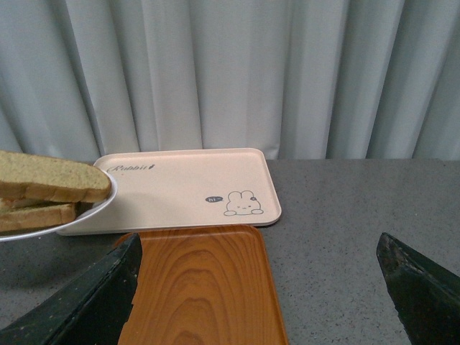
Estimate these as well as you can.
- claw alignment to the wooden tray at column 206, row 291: Left 0.04 m, down 0.24 m
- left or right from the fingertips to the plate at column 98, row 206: Left
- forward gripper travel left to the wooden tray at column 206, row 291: 0.16 m
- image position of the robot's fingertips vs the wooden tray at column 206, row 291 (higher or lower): Higher
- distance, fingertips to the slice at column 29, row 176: 0.32 m
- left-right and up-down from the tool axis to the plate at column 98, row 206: Left 0.18 m, down 0.15 m
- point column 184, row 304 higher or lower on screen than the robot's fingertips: Lower
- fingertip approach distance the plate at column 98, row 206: 0.22 m
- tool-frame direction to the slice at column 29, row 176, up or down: Down
